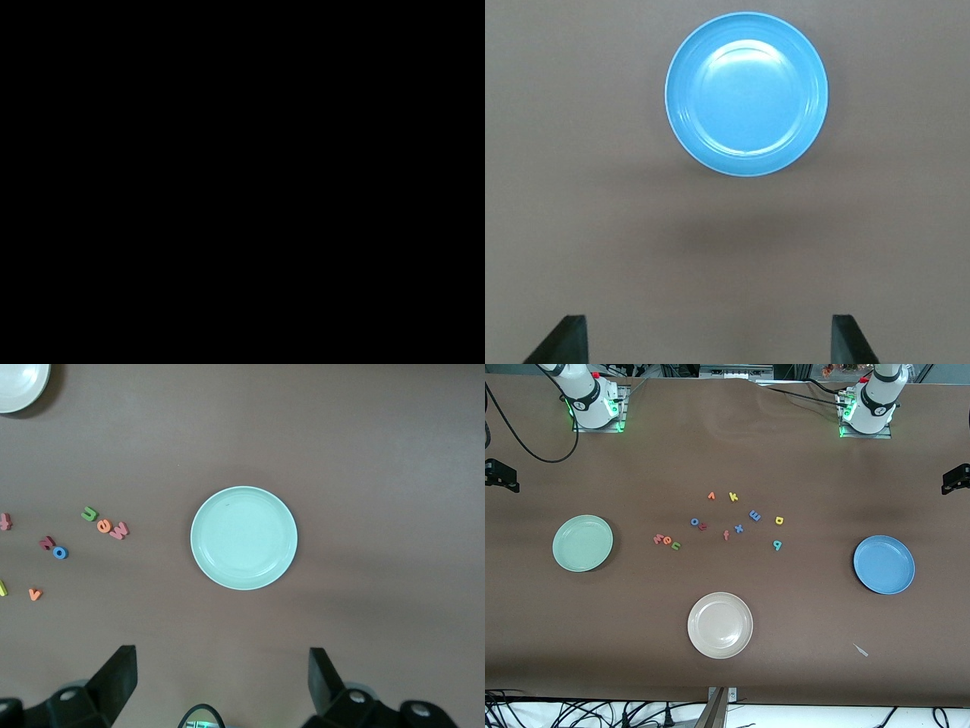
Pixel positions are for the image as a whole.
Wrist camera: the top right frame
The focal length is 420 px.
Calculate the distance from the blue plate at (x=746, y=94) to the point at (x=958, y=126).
Approximately 27.6cm.
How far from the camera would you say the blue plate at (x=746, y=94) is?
Approximately 51.6cm.
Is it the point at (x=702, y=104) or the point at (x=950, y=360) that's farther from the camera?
The point at (x=950, y=360).
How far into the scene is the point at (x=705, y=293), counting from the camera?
Approximately 59.4cm.
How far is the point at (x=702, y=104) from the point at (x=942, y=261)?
Approximately 39.4cm.
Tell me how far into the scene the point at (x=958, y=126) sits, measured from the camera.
Approximately 52.3cm.
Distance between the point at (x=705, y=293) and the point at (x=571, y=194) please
Approximately 22.9cm.
